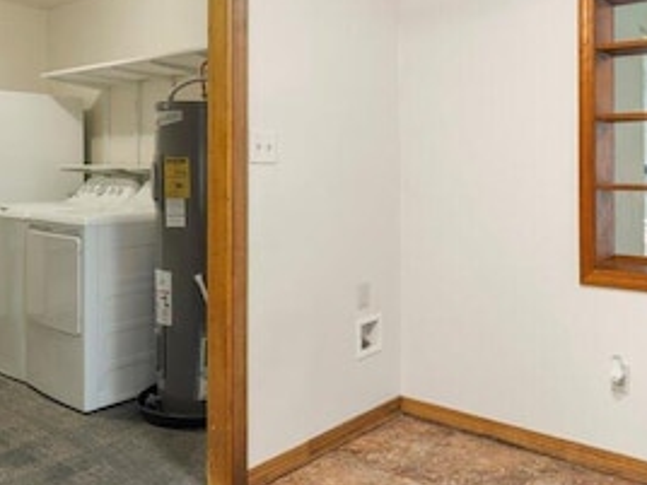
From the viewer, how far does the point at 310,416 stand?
2.71m

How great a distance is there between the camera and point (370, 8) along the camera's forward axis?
2.88m

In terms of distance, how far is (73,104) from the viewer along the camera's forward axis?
16.2 feet

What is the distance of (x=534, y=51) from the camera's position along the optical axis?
2539 millimetres

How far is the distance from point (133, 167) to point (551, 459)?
9.88ft

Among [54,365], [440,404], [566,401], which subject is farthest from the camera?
[54,365]

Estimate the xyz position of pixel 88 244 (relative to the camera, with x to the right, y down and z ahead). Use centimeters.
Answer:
(-103, 1, 335)

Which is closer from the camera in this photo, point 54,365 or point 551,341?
point 551,341

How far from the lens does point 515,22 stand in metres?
2.59

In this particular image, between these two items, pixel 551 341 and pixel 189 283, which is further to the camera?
pixel 189 283

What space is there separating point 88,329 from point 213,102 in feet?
4.91

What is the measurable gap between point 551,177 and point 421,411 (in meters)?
1.23

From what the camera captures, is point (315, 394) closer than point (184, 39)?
Yes

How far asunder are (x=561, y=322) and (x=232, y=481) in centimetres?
133

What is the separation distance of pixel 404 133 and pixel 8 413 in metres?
2.22

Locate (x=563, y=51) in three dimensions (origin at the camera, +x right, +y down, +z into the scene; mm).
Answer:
(935, -740, 2449)

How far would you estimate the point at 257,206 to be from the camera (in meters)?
2.48

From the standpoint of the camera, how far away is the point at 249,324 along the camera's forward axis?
248cm

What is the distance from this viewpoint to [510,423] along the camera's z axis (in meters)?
2.71

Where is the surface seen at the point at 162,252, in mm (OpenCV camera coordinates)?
(-696, 43, 3298)

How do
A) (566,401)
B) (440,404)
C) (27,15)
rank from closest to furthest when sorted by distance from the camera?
(566,401)
(440,404)
(27,15)

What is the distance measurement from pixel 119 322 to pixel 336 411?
126 cm

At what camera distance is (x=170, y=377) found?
3.24 metres
